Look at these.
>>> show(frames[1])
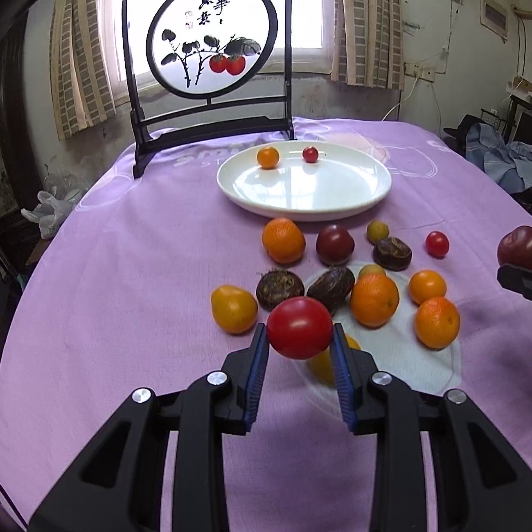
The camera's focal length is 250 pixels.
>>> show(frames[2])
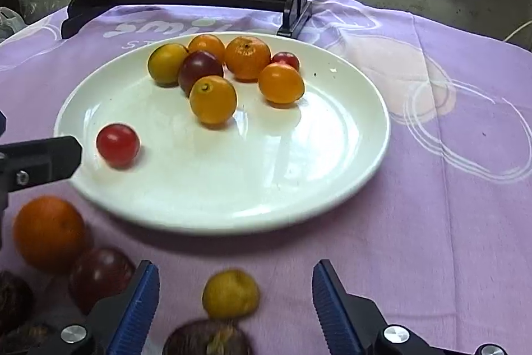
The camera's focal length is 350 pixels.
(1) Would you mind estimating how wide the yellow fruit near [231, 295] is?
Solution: About 3 cm.
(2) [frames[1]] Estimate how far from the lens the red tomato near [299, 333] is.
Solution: About 10 cm.
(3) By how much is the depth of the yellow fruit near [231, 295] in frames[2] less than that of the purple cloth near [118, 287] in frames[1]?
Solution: 7 cm.
